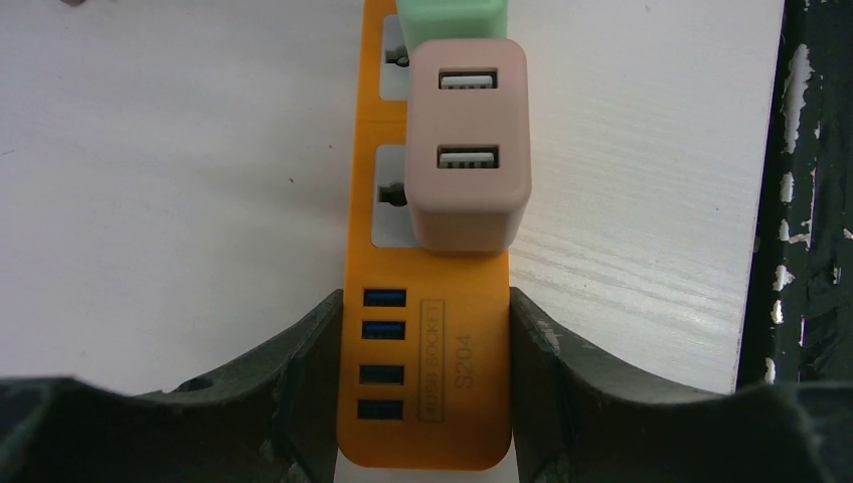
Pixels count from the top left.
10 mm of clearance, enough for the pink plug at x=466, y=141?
no

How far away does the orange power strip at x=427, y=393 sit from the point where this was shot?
The orange power strip at x=427, y=393 has a depth from the camera of 119 mm.

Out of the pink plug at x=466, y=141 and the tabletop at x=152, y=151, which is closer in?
Of the tabletop at x=152, y=151 and the pink plug at x=466, y=141, the one nearer the lens is the pink plug.

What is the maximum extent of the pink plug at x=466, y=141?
Physically, the pink plug at x=466, y=141 is about 48 mm in length.

